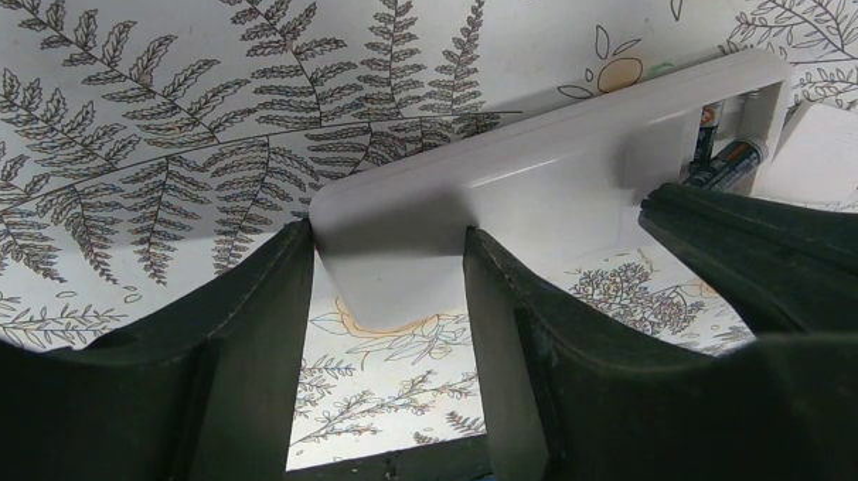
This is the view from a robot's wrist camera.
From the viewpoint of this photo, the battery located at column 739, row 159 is 0.154 meters away.
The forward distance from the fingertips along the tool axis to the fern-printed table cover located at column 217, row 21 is 0.015 meters.
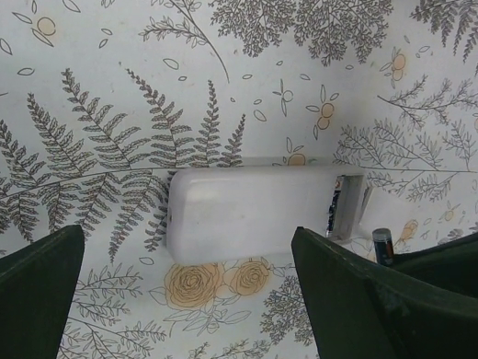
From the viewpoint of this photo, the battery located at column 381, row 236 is 0.211 meters away.
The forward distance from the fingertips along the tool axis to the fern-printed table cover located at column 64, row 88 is 0.061 meters.
